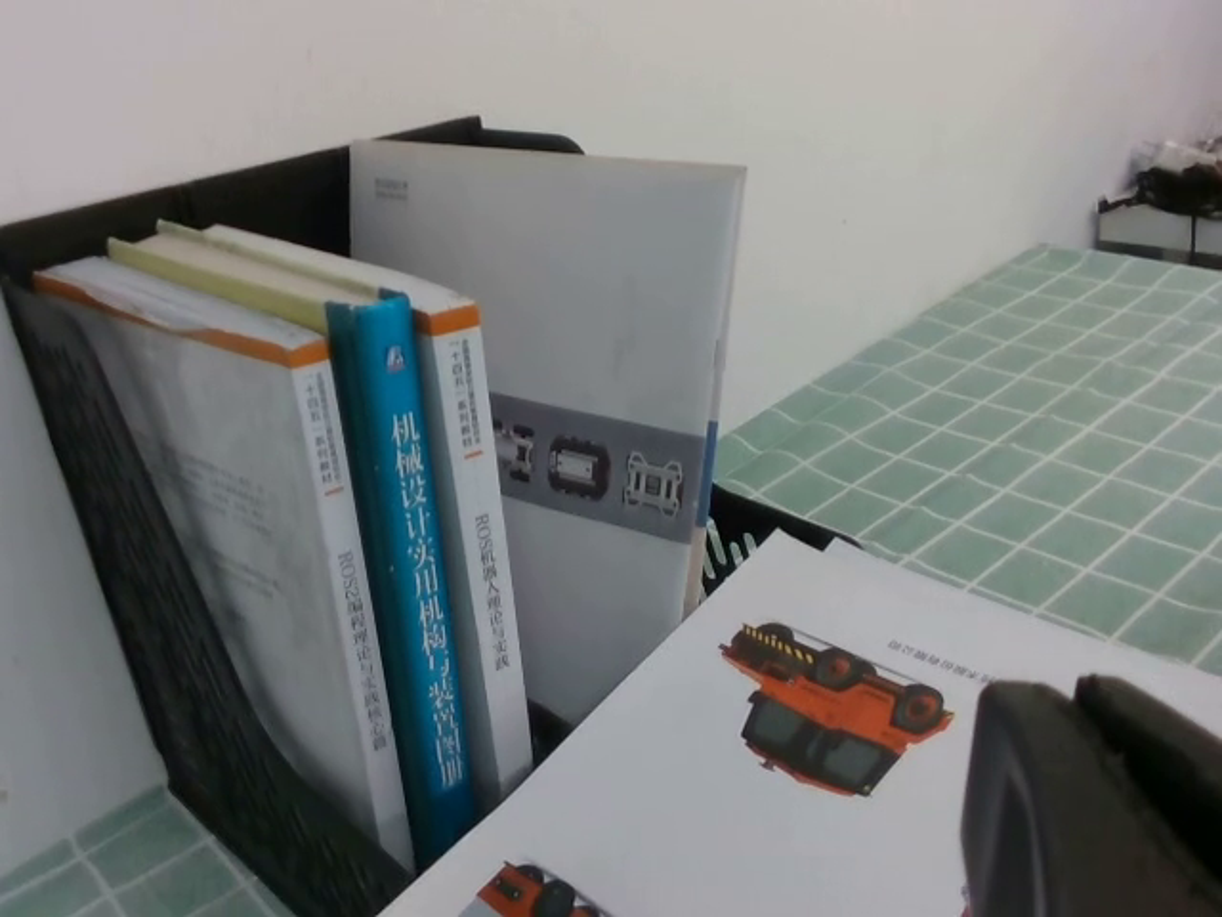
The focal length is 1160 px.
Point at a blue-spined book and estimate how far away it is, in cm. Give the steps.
Location: (371, 335)
Edge pixels: (371, 587), (444, 576)
Span in pixels = √((444 − 371)² + (587 − 576)²) = 74 px
Physical span ≈ 2.4 cm
Depth = focal length × physical span ÷ span in pixels = 1160 × 2.4 ÷ 74 = 37.6 cm
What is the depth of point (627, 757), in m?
0.412
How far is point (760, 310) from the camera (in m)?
0.825
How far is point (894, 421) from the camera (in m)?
0.806
